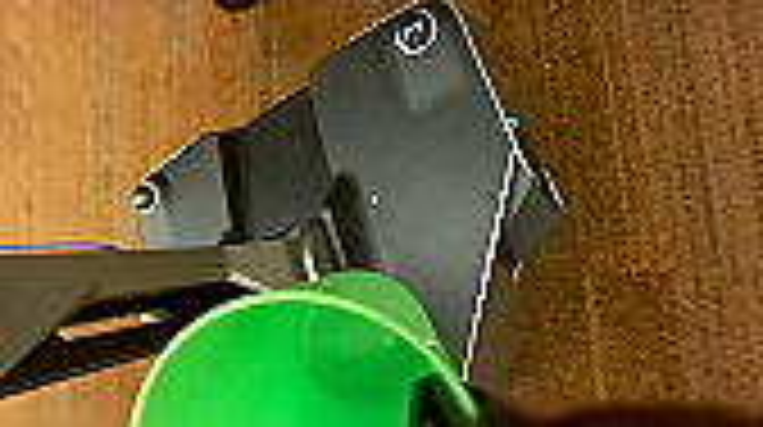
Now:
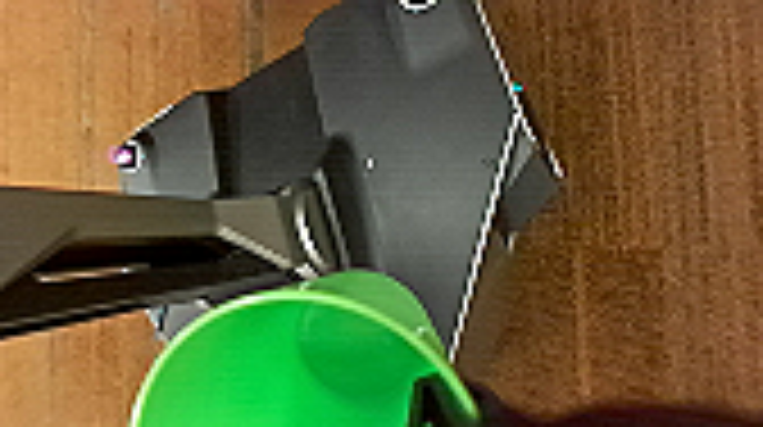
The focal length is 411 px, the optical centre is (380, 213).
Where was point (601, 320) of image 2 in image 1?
[615, 342]
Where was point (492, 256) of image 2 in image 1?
[497, 289]
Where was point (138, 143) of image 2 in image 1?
[154, 183]
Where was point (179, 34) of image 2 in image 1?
[191, 73]
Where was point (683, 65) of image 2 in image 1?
[681, 89]
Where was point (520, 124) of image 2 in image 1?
[515, 158]
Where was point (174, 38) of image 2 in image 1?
[187, 78]
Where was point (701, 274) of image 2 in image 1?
[714, 297]
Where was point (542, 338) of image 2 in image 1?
[557, 366]
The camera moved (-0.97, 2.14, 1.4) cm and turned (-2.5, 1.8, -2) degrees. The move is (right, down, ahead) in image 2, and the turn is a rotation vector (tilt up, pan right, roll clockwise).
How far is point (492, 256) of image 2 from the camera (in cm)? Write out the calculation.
In image 1: (497, 289)
Lens distortion: small
Without the rotation = (497, 289) rotated by (2.5, -1.8, 2) degrees = (480, 274)
Shift in y = 274 − 256 = 18 px
Pixels from centre = 274 − 213 = 61 px
Depth = (focal length × move down − pixels from centre × move ahead) ÷ shift = (411 × 2.14 − 61 × 1.4) ÷ 18 = (879.54 − 85.4) ÷ 18 = 794.14 ÷ 18 = 44.1 cm
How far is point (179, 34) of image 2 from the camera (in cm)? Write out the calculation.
In image 1: (191, 73)
Lens distortion: small
Without the rotation = (191, 73) rotated by (2.5, -1.8, 2) degrees = (177, 43)
Shift in y = 43 − 34 = 9 px, too small to triangulate
Depth ≈ 104.2 cm
